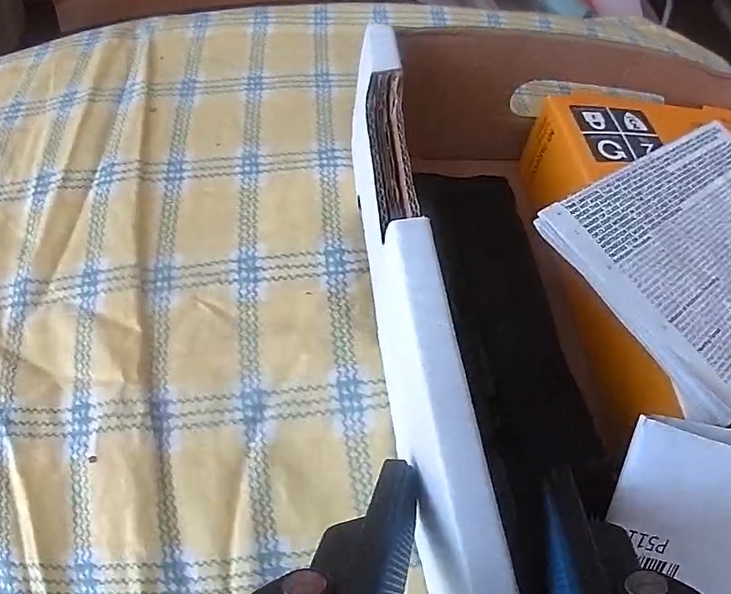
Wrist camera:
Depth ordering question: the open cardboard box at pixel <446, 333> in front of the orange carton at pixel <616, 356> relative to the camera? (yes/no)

Yes

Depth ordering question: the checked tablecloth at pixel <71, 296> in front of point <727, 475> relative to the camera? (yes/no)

No

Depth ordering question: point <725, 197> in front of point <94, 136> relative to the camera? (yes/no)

Yes

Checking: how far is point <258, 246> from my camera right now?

7.5 inches

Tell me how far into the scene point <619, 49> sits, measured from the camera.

7.0 inches

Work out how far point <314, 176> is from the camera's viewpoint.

8.1 inches

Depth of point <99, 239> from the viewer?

7.3 inches

